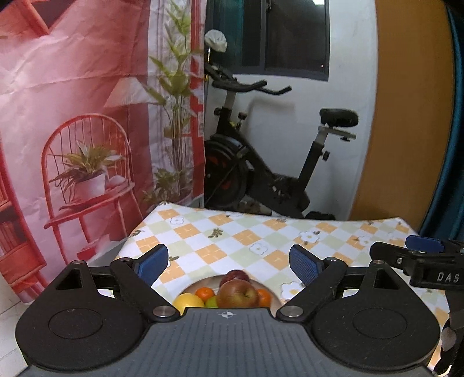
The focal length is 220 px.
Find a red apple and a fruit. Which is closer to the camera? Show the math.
Red apple: at (234, 274), depth ≈ 36.4 cm
Fruit: at (235, 293), depth ≈ 28.1 cm
Compare the depths: 28.1 < 36.4
Closer: fruit
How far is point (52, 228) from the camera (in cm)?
61.4
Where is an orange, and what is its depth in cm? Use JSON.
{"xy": [203, 292], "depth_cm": 35.2}
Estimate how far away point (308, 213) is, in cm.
146.4
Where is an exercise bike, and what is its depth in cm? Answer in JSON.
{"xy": [237, 172], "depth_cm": 133.2}
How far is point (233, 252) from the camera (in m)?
0.499
